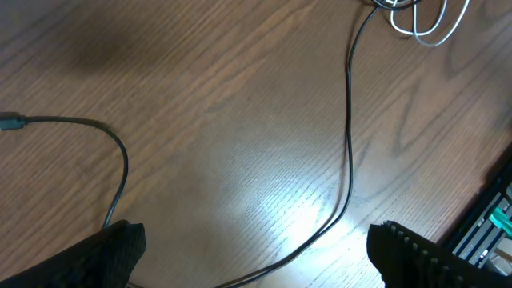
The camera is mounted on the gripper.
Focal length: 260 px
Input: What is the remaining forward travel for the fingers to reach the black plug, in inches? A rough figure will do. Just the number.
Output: 8
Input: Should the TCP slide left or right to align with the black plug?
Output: left
